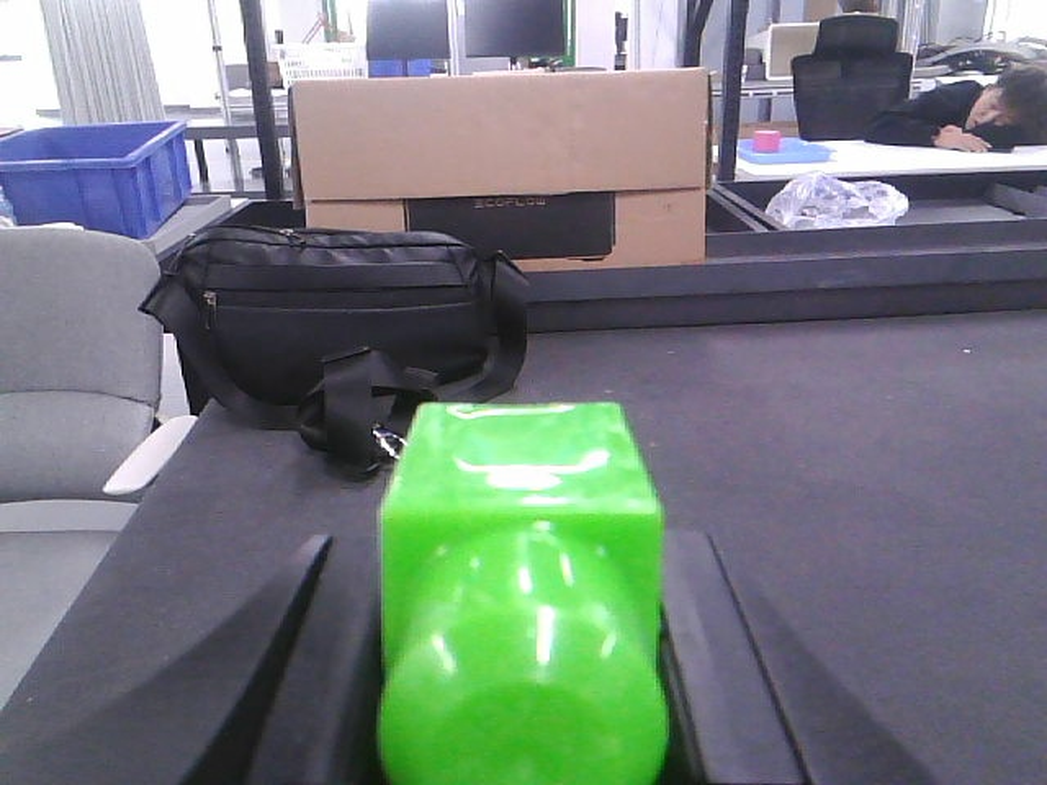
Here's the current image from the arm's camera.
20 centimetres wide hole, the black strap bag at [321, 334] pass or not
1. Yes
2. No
2.
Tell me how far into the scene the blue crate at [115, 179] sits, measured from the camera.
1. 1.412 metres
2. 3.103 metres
1.
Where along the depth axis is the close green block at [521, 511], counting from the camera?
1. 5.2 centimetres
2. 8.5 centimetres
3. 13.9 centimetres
2.
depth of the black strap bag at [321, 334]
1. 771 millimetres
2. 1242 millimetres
1.
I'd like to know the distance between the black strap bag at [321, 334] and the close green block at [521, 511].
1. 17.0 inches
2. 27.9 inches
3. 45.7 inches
2.
